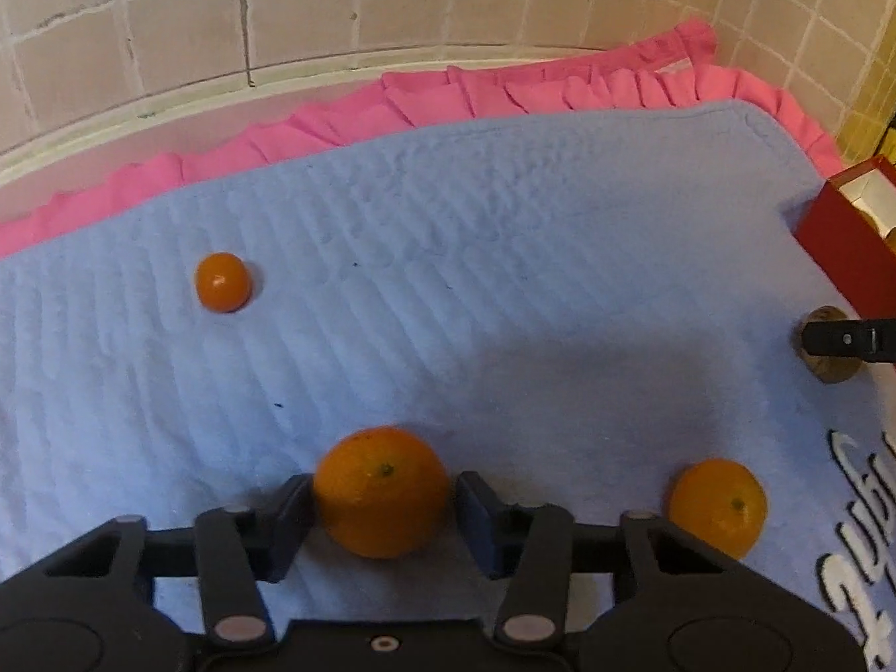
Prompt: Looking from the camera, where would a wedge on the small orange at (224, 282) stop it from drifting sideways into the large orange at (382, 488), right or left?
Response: right

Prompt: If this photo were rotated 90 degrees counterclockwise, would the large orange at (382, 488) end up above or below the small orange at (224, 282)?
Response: above

